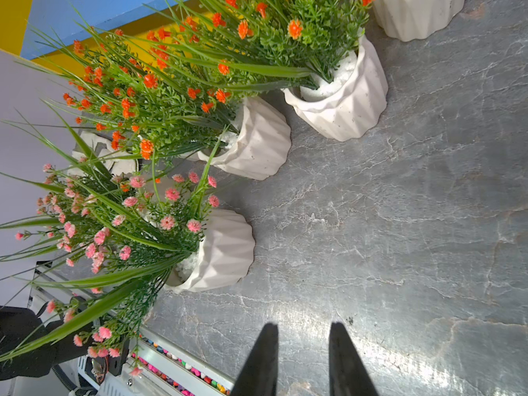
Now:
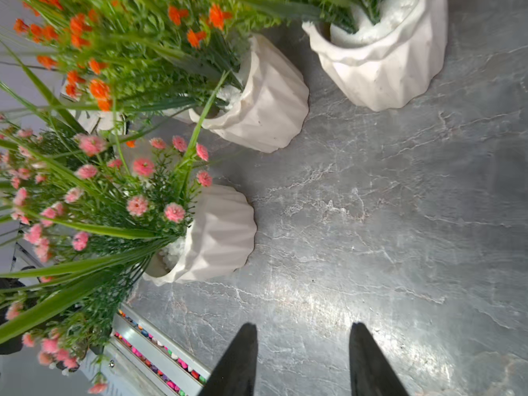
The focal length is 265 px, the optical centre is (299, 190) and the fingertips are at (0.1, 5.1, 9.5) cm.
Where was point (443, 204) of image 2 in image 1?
[396, 207]
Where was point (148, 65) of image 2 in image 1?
[173, 124]
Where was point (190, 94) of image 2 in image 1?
[200, 141]
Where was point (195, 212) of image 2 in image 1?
[206, 228]
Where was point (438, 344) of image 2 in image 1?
[401, 318]
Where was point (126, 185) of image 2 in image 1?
[156, 210]
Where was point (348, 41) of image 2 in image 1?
[313, 95]
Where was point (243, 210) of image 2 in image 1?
[243, 228]
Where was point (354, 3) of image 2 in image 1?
[313, 72]
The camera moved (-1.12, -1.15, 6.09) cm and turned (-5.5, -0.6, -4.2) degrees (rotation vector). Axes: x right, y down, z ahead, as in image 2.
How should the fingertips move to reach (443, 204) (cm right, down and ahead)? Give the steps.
In image 1: (396, 207)
Lens distortion: small
Without the rotation = (396, 207) rotated by (5.5, 0.6, 4.2) degrees = (398, 189)
Parallax in x = 398 - 443 = -45 px
Pixels from centre = 398 - 299 = 99 px
Depth = (focal length * move right - pixels from centre * move ahead) / parallax = (265 * (-1.12) - 99 * 6.09) / (-45) = (-296.8 - 602.91) / (-45) = -899.71 / (-45) = 20.0 cm
Right of the camera = (x - centre x) * depth / focal length = (443 - 299) * 20.0 / 265 = 10.9 cm
Down from the camera = (y - centre y) * depth / focal length = (204 - 190) * 20.0 / 265 = 1.1 cm
Offset = (right, down, depth) - fingertips = (10.9, 1.1, 20.0) - (0.1, 5.1, 9.5) = (10.8, -4.0, 10.5) cm
Between the fingers? no
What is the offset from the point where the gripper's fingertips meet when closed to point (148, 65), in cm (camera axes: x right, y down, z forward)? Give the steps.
In image 1: (173, 124)
Lens distortion: small
Without the rotation = (173, 124) rotated by (5.5, 0.6, 4.2) degrees = (179, 87)
Parallax in x = 179 - 148 = 31 px
Pixels from centre = 179 - 299 = -120 px
Depth = (focal length * move right - pixels from centre * move ahead) / parallax = (265 * (-1.12) - (-120) * 6.09) / 31 = (-296.8 - (-730.8)) / 31 = 434 / 31 = 14.0 cm
Right of the camera ~ -8.0 cm
Down from the camera ~ -6.2 cm
Offset = (right, down, depth) - fingertips = (-8.0, -6.2, 14.0) - (0.1, 5.1, 9.5) = (-8.1, -11.3, 4.5) cm
Between the fingers? no
